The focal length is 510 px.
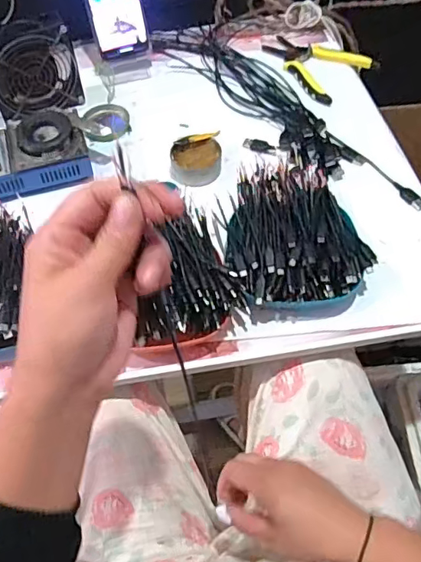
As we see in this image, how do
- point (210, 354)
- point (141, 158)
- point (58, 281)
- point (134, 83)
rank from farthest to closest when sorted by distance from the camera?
point (134, 83) → point (141, 158) → point (210, 354) → point (58, 281)

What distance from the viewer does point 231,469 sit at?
0.448 m

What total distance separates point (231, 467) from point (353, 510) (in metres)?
0.104

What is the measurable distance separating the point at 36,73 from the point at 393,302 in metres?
0.535

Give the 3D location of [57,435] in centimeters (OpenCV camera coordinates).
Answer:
(-8.5, 8.5, 27.2)

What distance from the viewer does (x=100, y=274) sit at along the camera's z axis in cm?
26.1

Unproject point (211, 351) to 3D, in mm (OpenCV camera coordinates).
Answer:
(0, 72, 512)

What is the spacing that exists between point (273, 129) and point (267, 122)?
1.8 centimetres

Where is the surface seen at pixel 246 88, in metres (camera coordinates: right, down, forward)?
(0.049, -0.274, 0.741)

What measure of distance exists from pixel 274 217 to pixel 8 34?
0.416m

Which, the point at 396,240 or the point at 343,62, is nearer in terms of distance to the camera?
the point at 396,240

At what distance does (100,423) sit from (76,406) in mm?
243

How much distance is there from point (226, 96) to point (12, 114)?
299 mm

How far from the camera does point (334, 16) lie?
808mm

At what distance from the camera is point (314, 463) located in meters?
0.502

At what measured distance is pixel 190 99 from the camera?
2.413 ft

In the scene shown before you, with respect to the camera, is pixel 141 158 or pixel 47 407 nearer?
pixel 47 407

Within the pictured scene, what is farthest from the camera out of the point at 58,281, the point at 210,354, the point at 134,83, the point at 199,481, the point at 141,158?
the point at 134,83

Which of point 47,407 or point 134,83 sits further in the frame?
point 134,83

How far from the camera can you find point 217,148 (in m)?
0.636

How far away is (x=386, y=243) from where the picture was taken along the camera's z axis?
0.582 meters

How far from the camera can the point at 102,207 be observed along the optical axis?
0.907 ft

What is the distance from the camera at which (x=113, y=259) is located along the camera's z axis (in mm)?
267
